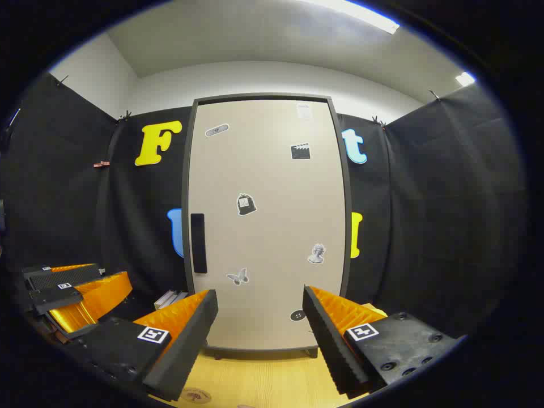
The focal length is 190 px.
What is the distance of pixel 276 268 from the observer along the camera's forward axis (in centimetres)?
35.6

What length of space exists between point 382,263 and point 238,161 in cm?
109.7

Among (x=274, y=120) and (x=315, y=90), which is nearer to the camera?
(x=274, y=120)

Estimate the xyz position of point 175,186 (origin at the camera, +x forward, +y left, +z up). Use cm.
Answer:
(78.4, 46.2, 9.8)

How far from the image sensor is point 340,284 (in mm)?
353

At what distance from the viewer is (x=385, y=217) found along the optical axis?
95.9 cm

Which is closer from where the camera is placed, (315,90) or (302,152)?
(302,152)

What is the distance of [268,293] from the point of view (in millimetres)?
349

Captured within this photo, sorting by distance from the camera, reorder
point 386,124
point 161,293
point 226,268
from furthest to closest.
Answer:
1. point 386,124
2. point 161,293
3. point 226,268

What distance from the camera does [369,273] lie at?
0.936m

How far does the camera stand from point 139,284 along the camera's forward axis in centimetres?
69.8

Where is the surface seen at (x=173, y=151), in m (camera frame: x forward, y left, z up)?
(0.797, 0.499, 0.316)

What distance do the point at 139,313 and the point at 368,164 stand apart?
5.586ft

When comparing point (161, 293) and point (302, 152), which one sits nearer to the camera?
point (302, 152)

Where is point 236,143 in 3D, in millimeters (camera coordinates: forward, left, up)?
(384, 78, 156)

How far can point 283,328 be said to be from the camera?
1.117 feet

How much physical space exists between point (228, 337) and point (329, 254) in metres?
0.347

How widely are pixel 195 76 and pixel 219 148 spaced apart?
1217 millimetres

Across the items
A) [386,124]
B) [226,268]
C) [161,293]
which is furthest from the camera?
[386,124]

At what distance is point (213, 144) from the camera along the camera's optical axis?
383mm

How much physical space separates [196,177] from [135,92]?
4.503ft

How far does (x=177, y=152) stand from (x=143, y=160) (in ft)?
0.702

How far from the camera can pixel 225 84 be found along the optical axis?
986 millimetres
